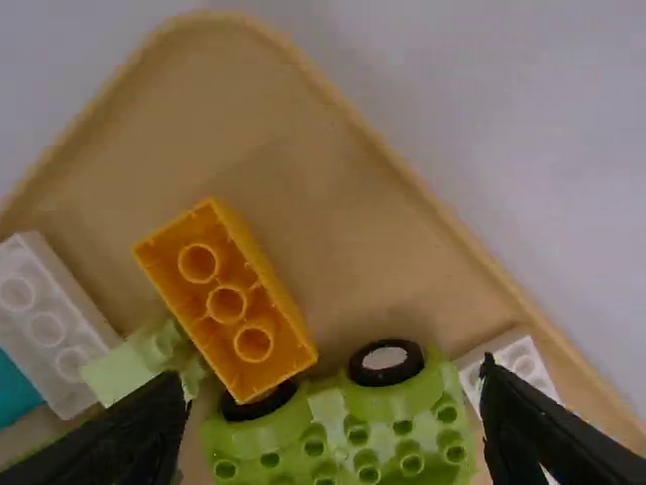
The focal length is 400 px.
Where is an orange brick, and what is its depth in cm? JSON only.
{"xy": [203, 262], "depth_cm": 13.1}
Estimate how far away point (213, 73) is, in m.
0.138
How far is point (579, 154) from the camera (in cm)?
15.0
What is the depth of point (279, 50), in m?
0.136
